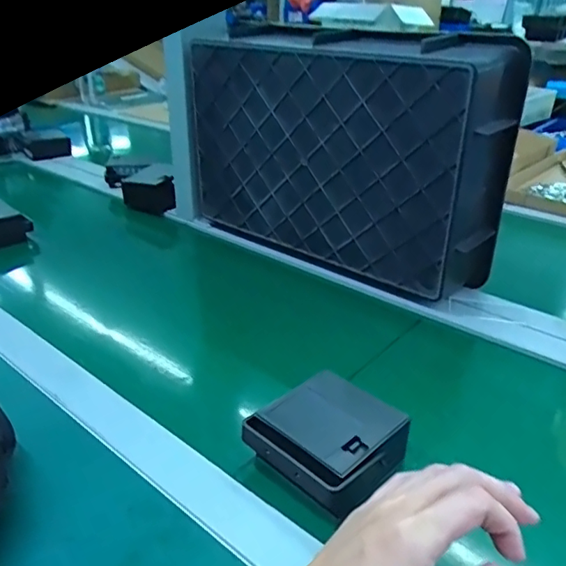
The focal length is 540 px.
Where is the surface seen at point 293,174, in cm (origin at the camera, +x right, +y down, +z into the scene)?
(1.3, -13.5, 67.3)

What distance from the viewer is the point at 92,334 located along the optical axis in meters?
1.211

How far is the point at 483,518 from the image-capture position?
10.50 inches

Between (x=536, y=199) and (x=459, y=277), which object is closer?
(x=459, y=277)

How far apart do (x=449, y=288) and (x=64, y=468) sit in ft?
1.373

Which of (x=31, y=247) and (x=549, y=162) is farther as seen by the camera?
(x=549, y=162)

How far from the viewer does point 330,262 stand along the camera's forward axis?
0.677m

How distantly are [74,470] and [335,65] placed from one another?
453 mm

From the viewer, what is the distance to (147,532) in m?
0.354

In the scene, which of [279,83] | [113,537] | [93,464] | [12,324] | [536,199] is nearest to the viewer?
[113,537]

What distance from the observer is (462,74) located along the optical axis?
483 mm

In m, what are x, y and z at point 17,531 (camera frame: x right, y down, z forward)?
(-0.161, 0.150, 0.328)

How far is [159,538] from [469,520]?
19.9 centimetres

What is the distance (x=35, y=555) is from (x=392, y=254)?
442 millimetres

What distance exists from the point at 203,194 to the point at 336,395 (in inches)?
17.98

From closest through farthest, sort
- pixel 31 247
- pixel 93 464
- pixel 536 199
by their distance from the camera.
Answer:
pixel 93 464 → pixel 31 247 → pixel 536 199

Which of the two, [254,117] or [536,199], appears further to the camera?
[536,199]

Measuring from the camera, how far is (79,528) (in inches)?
13.68

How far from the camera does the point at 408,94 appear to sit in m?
0.527

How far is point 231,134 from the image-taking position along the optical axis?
0.724m

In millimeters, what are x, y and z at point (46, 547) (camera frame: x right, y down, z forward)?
(-144, 161, 331)

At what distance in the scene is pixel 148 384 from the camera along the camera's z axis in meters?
1.434

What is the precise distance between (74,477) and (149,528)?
0.070m
